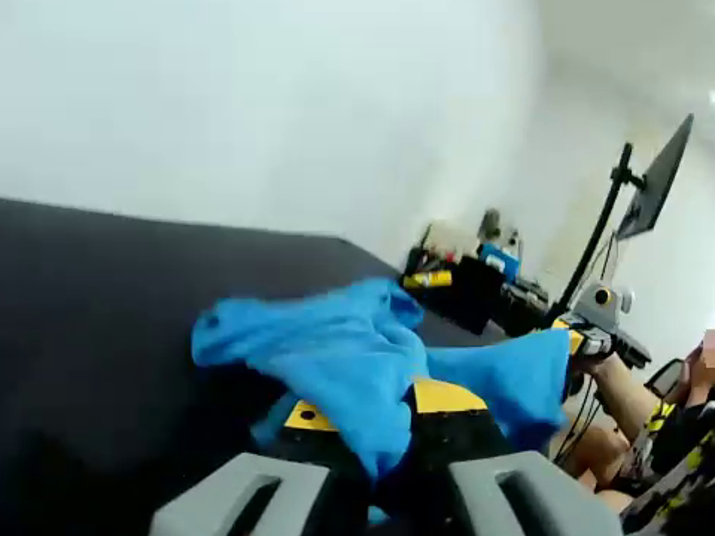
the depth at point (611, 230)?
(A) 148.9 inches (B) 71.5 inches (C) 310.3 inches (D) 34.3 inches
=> (B)
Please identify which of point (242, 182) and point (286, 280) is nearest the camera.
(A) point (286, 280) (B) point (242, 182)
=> (A)
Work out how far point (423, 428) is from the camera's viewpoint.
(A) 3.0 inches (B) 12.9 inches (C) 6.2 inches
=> (A)
